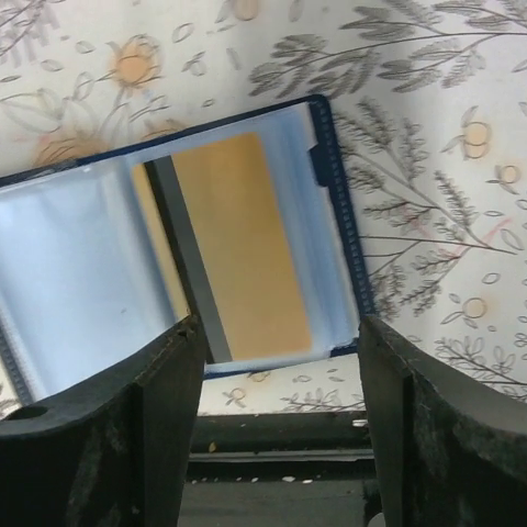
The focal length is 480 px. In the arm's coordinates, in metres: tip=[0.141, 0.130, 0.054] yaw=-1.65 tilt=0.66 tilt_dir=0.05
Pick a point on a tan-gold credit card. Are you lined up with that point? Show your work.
Tan-gold credit card: pixel (212, 216)
Where the gripper would land if lowered vertically: (292, 291)
Offset right in the image ≈ -0.030 m
Offset up in the image ≈ 0.030 m
Image right, in the arm's axes = (cos(yaw), sin(yaw)) = (cos(-1.65), sin(-1.65)) = (-0.079, -0.997)
Image up, in the arm's axes = (-sin(yaw), cos(yaw)) = (0.997, -0.079)
Move = offset right × image right + offset up × image up = -0.030 × (-0.079, -0.997) + 0.030 × (0.997, -0.079) = (0.032, 0.028) m
Target = tip + move = (0.141, 0.130) + (0.032, 0.028) = (0.173, 0.158) m
Length of the move = √(0.032² + 0.028²) = 0.043 m
Lined up (within 0.02 m)? 0.043 ≥ 0.02, so no
